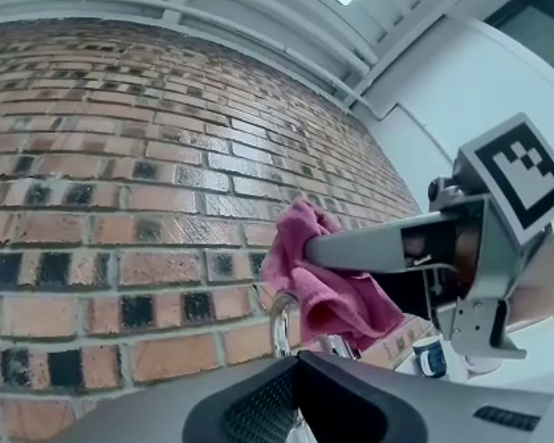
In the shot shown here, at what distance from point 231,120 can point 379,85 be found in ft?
5.853

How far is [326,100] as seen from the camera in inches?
55.71

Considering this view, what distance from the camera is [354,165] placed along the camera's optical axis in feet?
2.930

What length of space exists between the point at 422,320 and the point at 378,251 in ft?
2.183

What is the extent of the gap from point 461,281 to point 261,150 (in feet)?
1.755

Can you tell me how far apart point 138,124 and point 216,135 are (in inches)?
7.10

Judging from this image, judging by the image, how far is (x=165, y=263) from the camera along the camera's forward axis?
0.866 feet

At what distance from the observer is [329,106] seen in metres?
1.321

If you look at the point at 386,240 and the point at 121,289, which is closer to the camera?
the point at 386,240

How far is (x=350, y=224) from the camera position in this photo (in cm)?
57.9

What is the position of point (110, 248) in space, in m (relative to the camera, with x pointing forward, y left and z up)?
(0.234, 0.230, -0.029)

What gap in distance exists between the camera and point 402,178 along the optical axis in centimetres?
138.7

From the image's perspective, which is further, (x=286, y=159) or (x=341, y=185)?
(x=341, y=185)

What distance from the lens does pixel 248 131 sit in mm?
566

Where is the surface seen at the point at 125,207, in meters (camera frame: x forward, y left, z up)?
(0.277, 0.235, 0.029)

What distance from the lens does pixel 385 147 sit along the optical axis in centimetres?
153.7

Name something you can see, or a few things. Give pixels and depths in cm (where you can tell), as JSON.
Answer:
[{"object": "cloth", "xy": [326, 283]}, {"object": "faucet", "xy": [282, 317], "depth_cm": 19.7}]

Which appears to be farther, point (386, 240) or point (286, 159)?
point (286, 159)
